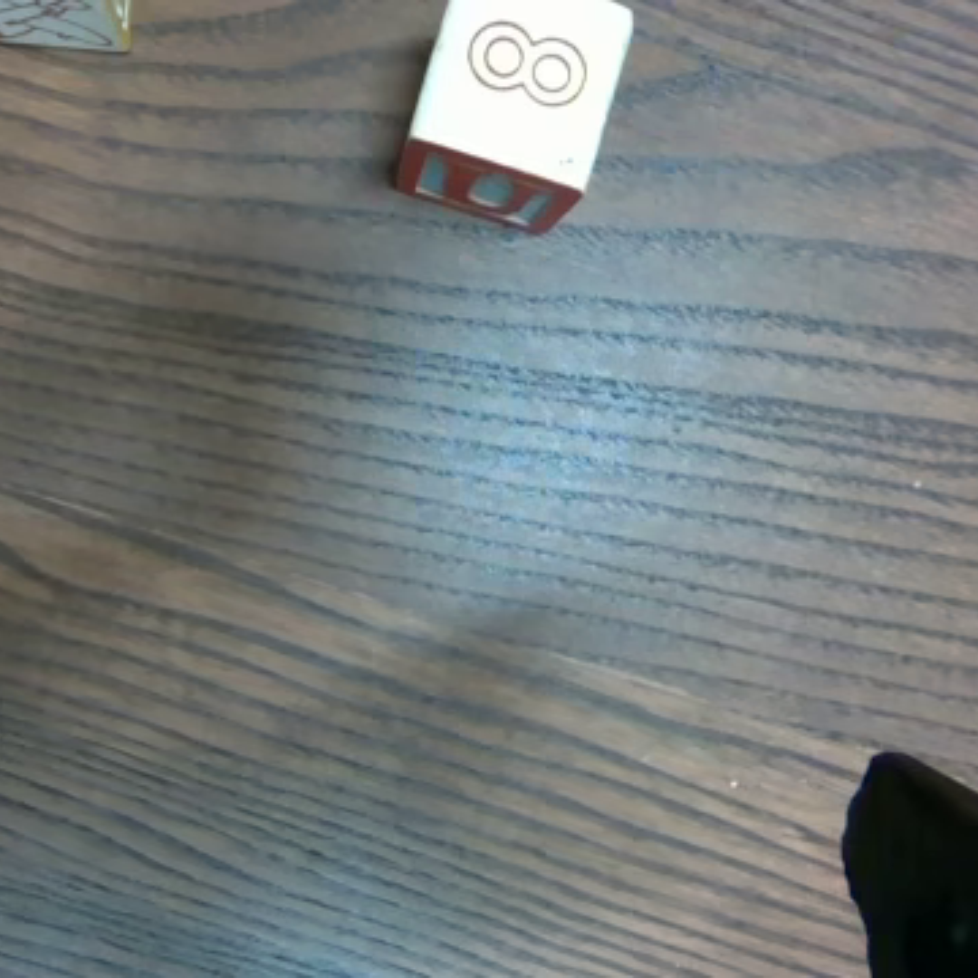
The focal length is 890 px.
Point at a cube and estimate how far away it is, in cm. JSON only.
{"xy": [525, 63], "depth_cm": 13.9}
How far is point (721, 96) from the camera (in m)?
0.172
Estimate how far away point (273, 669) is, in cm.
17.2
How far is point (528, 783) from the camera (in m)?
0.175
